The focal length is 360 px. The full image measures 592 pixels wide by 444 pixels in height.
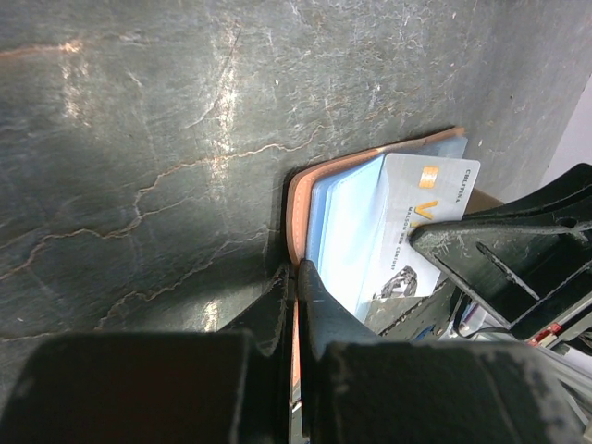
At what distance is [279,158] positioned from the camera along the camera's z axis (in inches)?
4.85

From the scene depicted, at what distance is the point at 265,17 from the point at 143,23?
0.113ft

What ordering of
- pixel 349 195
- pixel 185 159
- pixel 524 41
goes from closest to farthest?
pixel 185 159 < pixel 349 195 < pixel 524 41

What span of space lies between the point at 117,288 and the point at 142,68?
5.6 cm

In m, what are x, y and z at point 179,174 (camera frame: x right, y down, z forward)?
(-0.033, -0.013, 0.097)

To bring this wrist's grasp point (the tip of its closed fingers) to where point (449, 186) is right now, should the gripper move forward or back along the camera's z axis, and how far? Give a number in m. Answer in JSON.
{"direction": "forward", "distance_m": 0.033}

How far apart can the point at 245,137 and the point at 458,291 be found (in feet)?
1.295

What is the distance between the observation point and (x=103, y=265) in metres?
0.091

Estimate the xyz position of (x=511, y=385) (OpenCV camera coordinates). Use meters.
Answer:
(0.018, 0.014, 0.031)

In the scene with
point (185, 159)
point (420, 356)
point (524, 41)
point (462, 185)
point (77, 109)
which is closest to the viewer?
point (420, 356)

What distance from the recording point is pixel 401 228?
0.191 m

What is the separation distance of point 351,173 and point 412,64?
0.060 m

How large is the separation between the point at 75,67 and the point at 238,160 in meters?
0.048

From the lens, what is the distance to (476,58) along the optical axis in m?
0.212

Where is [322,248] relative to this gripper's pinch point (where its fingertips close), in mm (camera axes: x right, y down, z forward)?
(11, -9, 2)

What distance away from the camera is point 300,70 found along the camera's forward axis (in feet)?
0.373

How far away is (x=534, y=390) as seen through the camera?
31 millimetres

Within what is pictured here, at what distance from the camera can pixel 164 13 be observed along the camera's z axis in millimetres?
78

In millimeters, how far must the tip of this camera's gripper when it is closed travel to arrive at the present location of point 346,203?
35

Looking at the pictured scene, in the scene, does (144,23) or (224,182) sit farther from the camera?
(224,182)

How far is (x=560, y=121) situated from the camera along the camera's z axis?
1.769 feet

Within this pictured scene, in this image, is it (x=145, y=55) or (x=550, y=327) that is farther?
(x=550, y=327)

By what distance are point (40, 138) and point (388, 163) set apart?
13.7 centimetres

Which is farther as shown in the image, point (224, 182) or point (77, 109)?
point (224, 182)

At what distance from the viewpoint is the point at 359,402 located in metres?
0.030

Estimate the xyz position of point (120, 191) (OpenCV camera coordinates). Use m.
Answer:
(-0.043, -0.008, 0.087)

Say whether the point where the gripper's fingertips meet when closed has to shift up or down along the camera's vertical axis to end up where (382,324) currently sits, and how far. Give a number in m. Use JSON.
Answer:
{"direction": "down", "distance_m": 0.060}
